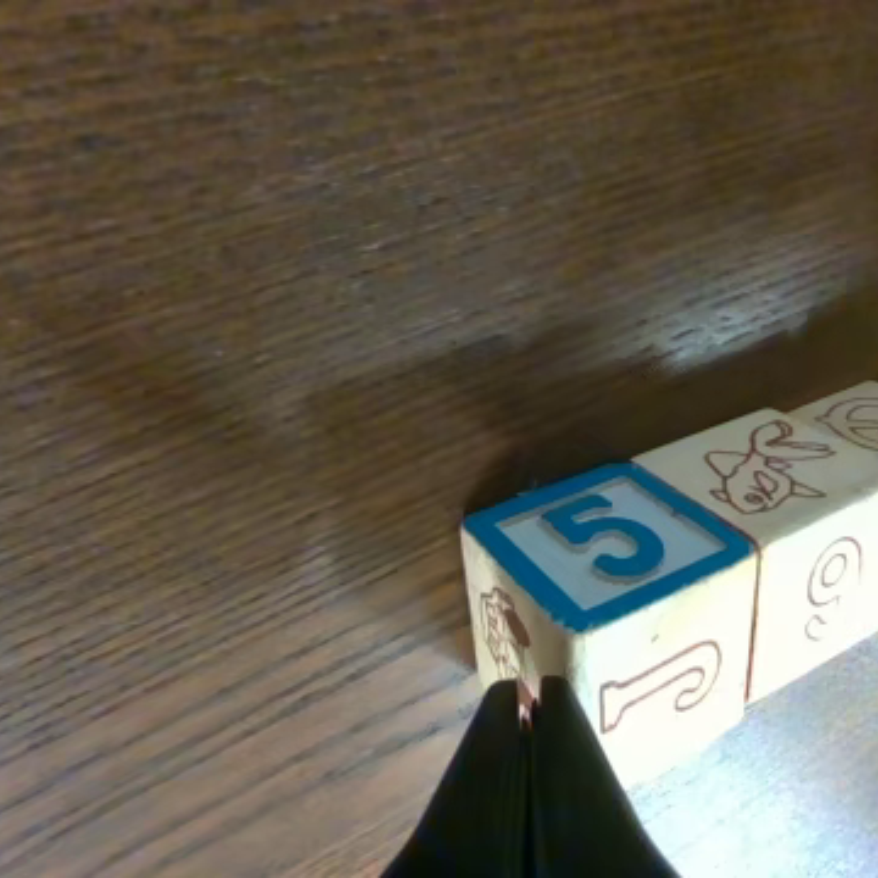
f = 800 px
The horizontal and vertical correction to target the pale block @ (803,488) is 3.9 centimetres right and 1.6 centimetres up.
